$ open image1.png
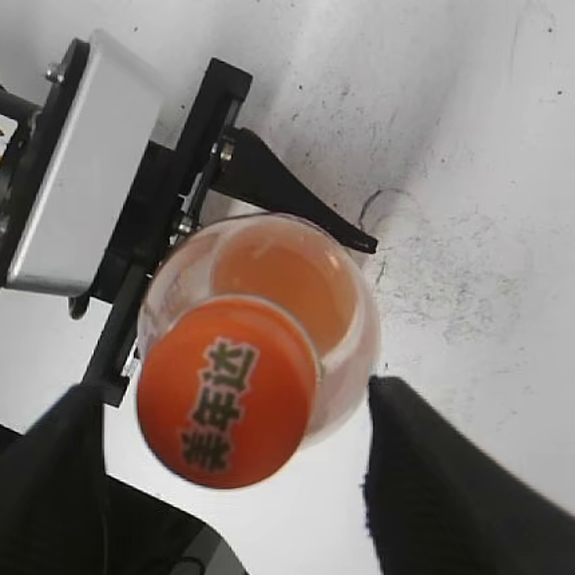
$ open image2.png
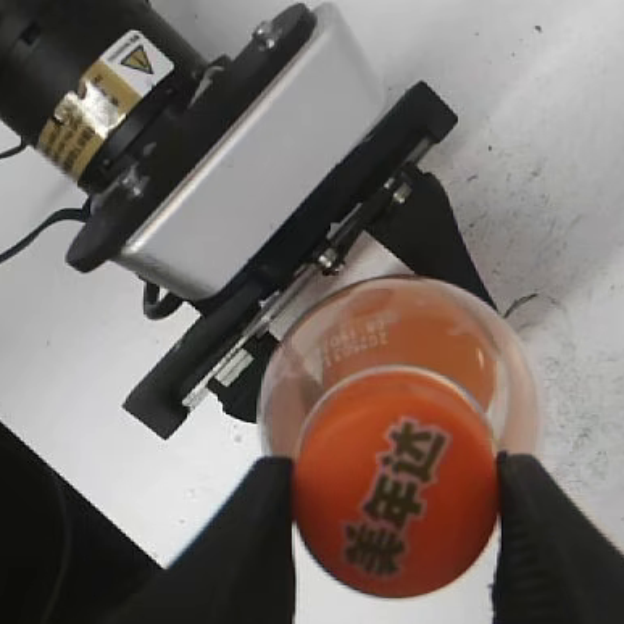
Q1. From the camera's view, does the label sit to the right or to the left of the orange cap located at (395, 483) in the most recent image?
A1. left

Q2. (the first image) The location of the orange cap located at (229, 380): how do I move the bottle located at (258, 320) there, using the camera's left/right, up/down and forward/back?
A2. left by 5 mm, down by 9 mm, back by 4 mm

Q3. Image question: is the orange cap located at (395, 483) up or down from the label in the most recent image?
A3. down

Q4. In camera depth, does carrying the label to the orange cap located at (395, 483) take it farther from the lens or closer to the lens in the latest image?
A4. closer

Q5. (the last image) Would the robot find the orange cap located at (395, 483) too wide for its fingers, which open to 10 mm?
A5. yes

